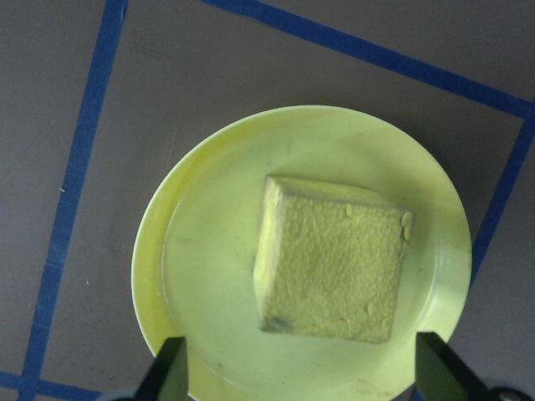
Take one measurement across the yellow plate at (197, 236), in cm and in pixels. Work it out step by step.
True size ≈ 18.3 cm
Edges: (134, 253), (470, 253)
Size in pixels = 470 − 134 = 336 px
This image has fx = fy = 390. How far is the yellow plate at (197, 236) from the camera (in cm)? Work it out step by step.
Distance = focal length × true size ÷ size in pixels = 390 × 18.3 ÷ 336 = 21.2 cm
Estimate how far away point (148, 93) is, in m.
0.199
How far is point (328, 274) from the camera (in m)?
0.171
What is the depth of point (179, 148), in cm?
20.6
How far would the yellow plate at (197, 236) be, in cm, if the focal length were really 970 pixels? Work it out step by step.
Distance = focal length × true size ÷ size in pixels = 970 × 18.3 ÷ 336 = 52.8 cm
